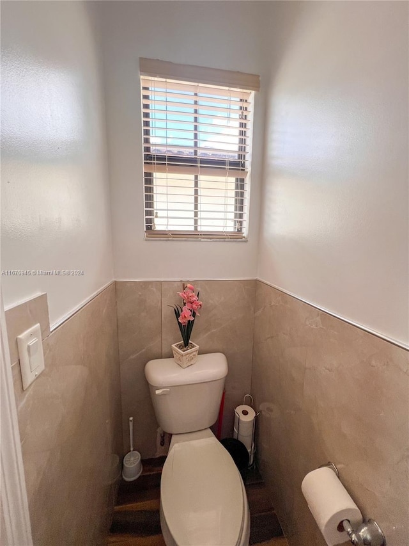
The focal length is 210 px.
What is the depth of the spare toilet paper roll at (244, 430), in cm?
130.0
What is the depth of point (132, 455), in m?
1.310
